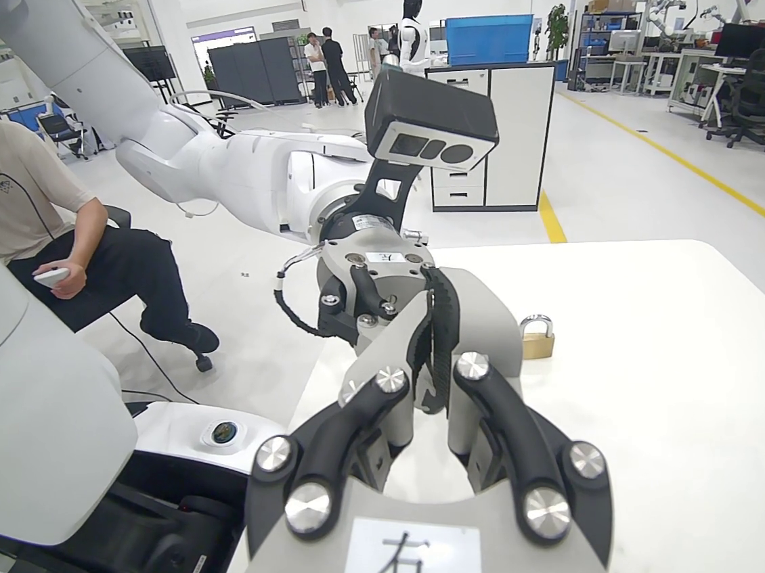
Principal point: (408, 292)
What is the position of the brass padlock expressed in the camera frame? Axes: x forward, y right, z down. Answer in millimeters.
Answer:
(361, 132, 62)
